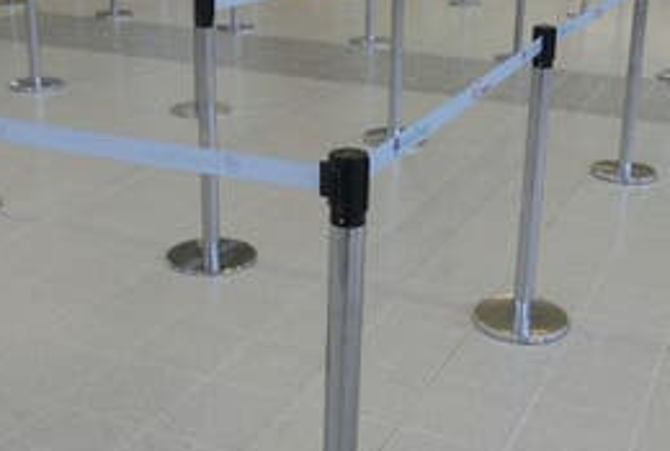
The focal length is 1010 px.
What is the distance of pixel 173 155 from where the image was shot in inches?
75.6

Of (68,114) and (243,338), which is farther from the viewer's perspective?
(68,114)

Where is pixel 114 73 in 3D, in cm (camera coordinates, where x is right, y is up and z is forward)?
(-136, 94, 623)

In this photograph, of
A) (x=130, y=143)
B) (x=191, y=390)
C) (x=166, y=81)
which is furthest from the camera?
(x=166, y=81)

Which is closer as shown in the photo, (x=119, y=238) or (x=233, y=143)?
(x=119, y=238)

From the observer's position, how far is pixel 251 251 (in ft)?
12.1

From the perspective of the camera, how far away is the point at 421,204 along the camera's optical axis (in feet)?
13.7

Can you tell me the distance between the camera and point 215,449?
2537 millimetres

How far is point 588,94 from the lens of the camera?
598 cm

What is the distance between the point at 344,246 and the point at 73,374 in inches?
56.8

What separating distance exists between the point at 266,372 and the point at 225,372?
0.12m

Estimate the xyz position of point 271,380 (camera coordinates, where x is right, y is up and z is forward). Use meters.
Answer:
(-0.17, -0.43, 2.86)

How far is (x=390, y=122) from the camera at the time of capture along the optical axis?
4.92 metres

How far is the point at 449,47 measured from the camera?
719 cm

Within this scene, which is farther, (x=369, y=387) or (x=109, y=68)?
(x=109, y=68)

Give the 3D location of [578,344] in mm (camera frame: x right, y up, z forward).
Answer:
(745, -359, 3105)

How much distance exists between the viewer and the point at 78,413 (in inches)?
106

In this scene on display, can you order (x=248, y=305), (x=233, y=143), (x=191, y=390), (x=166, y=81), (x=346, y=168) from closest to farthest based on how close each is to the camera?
(x=346, y=168)
(x=191, y=390)
(x=248, y=305)
(x=233, y=143)
(x=166, y=81)

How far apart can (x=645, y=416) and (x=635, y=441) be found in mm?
140

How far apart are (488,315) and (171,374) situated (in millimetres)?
1016

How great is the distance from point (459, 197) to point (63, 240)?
1.62m

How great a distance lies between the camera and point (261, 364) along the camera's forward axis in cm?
294

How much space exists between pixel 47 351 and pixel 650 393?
1.73 metres
